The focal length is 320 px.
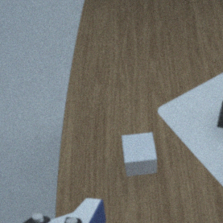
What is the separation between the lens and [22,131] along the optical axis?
1.296m

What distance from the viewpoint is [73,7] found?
1.794 m

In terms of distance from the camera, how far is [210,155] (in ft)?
1.598

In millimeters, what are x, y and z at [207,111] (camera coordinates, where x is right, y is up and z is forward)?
(169, -1, 540)

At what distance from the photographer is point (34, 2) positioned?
1.863 metres

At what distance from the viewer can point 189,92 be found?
0.570 m

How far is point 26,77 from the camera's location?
147.9 centimetres

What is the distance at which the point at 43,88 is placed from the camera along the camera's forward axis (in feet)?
4.681

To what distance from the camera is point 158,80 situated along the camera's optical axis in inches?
23.37

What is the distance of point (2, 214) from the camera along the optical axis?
1.087 meters
